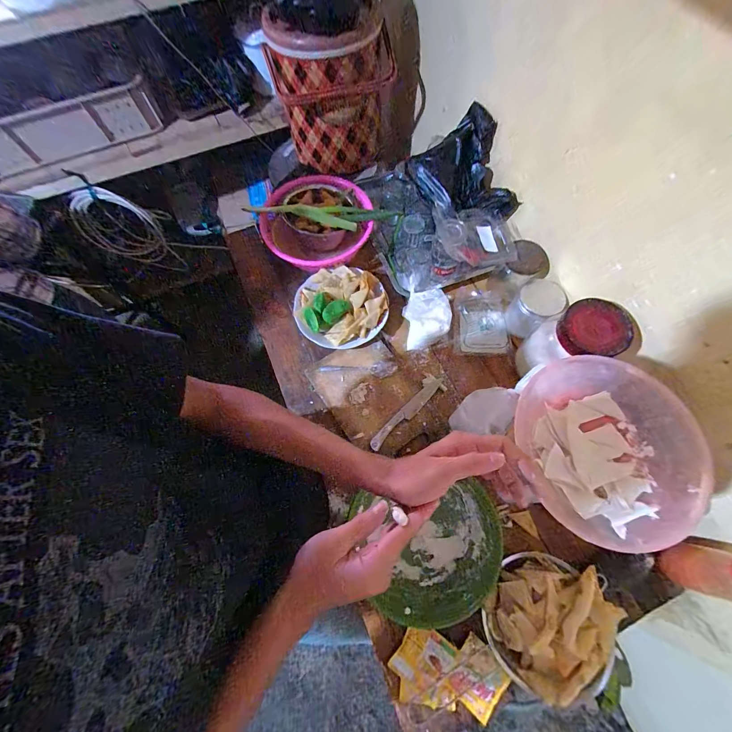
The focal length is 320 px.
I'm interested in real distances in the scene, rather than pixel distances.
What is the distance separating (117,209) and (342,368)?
1.05 meters

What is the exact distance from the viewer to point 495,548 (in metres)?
0.51

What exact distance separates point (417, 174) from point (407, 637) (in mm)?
911

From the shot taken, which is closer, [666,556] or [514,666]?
[514,666]

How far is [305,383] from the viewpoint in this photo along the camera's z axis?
67.4cm

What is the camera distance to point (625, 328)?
49.1cm

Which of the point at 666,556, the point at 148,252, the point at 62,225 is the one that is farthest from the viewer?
the point at 148,252

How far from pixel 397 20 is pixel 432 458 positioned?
1.04 meters

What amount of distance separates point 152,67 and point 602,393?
122.5 centimetres

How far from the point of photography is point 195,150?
1.10 metres

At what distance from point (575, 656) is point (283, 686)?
115.2cm

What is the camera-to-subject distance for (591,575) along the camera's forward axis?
465 millimetres

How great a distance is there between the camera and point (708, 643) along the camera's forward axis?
0.61 m

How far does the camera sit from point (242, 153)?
111.9 cm

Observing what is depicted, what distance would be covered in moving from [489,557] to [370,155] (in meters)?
1.02

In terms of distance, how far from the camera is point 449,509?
0.58 meters

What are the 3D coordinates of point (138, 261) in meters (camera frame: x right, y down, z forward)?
(-0.871, -0.401, 1.222)

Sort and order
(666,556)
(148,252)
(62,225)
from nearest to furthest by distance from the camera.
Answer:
1. (666,556)
2. (62,225)
3. (148,252)

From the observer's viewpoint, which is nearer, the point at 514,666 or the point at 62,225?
the point at 514,666

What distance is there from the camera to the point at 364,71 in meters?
0.74

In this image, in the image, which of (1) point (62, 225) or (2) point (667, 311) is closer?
(2) point (667, 311)

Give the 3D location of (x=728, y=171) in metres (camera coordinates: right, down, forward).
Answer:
(0.411, -0.220, 0.362)

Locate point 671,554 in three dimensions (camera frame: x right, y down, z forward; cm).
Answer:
(49.1, 30.4, 51.3)
